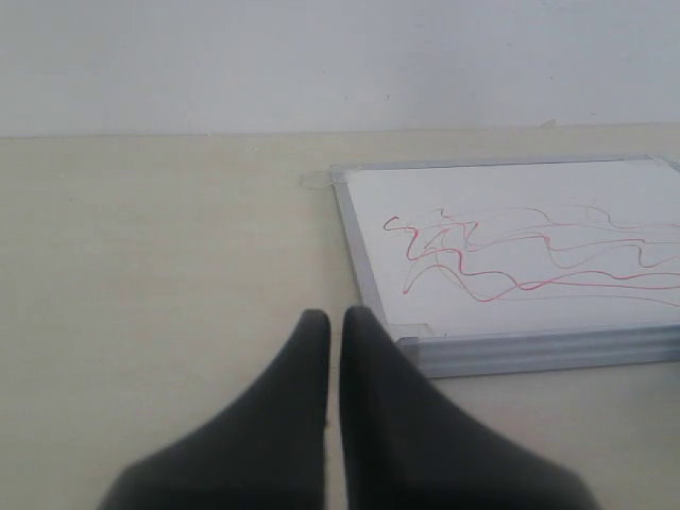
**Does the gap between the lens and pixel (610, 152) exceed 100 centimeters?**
No

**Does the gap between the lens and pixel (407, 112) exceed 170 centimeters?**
No

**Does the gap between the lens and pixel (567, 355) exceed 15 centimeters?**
Yes

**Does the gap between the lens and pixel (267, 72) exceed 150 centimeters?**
No

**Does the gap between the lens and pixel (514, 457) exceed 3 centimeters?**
Yes

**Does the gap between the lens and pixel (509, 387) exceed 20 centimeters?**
Yes

